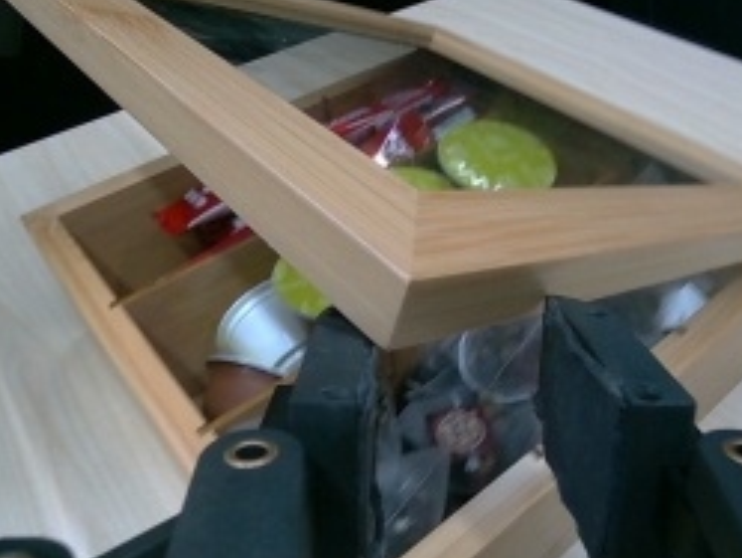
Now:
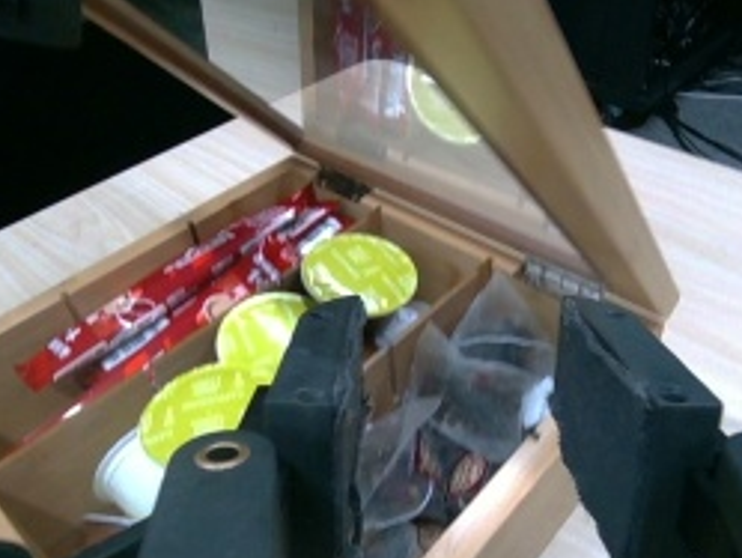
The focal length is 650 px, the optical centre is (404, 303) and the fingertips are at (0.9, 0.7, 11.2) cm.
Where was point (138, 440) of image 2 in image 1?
[264, 294]
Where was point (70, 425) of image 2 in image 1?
[201, 271]
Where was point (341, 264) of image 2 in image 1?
[479, 147]
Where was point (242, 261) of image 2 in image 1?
[377, 136]
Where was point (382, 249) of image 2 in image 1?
[522, 139]
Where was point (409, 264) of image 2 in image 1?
[548, 157]
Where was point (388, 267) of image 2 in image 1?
[527, 156]
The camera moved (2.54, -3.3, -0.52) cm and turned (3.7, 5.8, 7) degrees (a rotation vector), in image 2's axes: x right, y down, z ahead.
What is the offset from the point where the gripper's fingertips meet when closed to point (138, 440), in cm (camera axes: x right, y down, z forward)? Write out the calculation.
Match in image 1: (264, 294)
Lens distortion: small
Corrected for the turn = (264, 294) rotated by (-3.7, -5.8, -7) degrees = (196, 358)
Disparity in y = 358 - 440 = -82 px
Pixels from centre = 358 - 303 = 55 px
Depth = (focal length * move down - pixels from centre * move ahead) / disparity = (650 * (-3.3) - 55 * (-0.52)) / (-82) = (-2145 - (-28.6)) / (-82) = -2116.4 / (-82) = 25.8 cm
Right of the camera = (x - centre x) * depth / focal length = (138 - 404) * 25.8 / 650 = -10.6 cm
Down from the camera = (y - centre y) * depth / focal length = (440 - 303) * 25.8 / 650 = 5.4 cm
From the fingertips = (right, down, depth) - fingertips = (-10.6, 5.4, 25.8) - (0.9, 0.7, 11.2) = (-11.5, 4.7, 14.6) cm
Would closing now pinch that exact spot? no
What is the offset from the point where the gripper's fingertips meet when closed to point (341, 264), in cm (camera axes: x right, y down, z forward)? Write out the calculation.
Match in image 1: (479, 147)
Lens distortion: small
Corrected for the turn = (479, 147) rotated by (-3.7, -5.8, -7) degrees = (396, 188)
Disparity in y = 188 - 264 = -76 px
Pixels from centre = 188 - 303 = -115 px
Depth = (focal length * move down - pixels from centre * move ahead) / disparity = (650 * (-3.3) - (-115) * (-0.52)) / (-76) = (-2145 - 59.8) / (-76) = -2204.8 / (-76) = 29.0 cm
Right of the camera = (x - centre x) * depth / focal length = (341 - 404) * 29.0 / 650 = -2.8 cm
Down from the camera = (y - centre y) * depth / focal length = (264 - 303) * 29.0 / 650 = -1.7 cm
From the fingertips = (right, down, depth) - fingertips = (-2.8, -1.7, 29.0) - (0.9, 0.7, 11.2) = (-3.7, -2.4, 17.8) cm
Would closing now pinch that exact spot? no
